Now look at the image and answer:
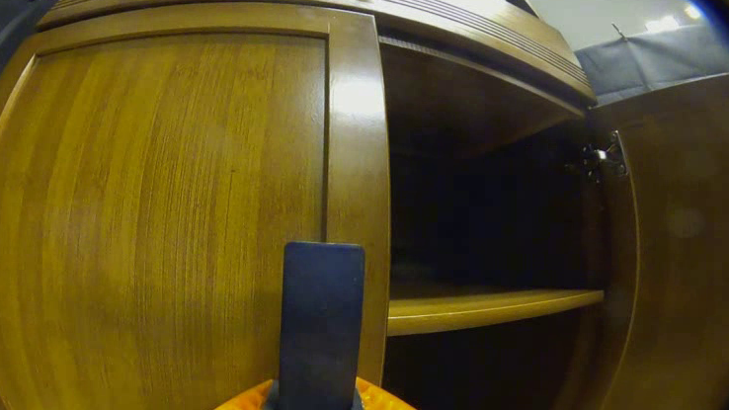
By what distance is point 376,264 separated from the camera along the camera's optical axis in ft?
0.51

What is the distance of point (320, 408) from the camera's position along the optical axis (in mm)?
96

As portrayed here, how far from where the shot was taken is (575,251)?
0.30m

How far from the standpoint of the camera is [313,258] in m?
0.11

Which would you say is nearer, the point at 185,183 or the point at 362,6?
the point at 185,183

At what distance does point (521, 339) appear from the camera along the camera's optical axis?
1.133 feet

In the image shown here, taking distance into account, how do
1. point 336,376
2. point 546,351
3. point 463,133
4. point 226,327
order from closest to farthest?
1. point 336,376
2. point 226,327
3. point 546,351
4. point 463,133

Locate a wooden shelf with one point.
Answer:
[489, 304]

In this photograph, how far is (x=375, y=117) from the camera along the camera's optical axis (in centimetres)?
16.9

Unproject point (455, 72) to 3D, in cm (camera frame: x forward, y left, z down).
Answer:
(24.7, -8.4, -13.1)

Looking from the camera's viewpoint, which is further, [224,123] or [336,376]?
[224,123]

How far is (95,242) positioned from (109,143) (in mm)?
60

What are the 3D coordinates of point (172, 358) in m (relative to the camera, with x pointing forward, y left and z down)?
(0.115, 0.091, 0.084)

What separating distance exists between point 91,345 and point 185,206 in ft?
0.33

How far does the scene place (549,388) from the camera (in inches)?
10.77

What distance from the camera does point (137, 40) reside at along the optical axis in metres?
0.13

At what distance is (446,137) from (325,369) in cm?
38.7

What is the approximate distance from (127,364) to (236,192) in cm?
11.7
